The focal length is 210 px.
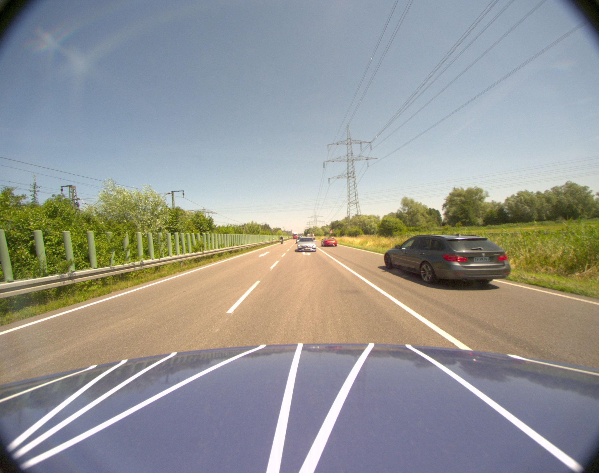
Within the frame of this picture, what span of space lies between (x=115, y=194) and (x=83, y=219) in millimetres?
2627

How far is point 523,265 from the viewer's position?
401cm

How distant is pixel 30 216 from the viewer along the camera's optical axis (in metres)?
7.27

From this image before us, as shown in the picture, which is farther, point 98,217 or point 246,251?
point 246,251

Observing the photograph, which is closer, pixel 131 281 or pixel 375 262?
pixel 131 281

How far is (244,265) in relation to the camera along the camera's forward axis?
12.6 metres

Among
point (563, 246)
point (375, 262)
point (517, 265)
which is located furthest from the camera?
point (375, 262)

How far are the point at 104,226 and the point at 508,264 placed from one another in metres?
17.1

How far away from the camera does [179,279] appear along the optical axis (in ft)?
28.7

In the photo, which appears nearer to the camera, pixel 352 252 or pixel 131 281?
pixel 131 281

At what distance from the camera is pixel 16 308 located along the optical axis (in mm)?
5039

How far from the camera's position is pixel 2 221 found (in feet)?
22.7

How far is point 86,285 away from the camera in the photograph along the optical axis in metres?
6.29

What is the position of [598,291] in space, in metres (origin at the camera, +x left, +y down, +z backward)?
(-7.54, 1.33, -5.32)

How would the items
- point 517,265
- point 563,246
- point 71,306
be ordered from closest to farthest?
point 517,265 → point 71,306 → point 563,246

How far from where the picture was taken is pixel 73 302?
232 inches

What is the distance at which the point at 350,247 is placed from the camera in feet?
82.8

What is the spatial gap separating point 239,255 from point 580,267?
761 inches

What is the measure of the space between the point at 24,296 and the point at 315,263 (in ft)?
34.4

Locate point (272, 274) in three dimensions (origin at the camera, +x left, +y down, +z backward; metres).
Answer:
(1.23, 1.58, -9.34)

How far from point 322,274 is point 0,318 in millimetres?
8782

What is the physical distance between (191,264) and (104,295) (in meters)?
6.50

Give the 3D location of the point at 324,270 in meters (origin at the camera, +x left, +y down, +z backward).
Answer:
(-1.10, 1.49, -9.83)
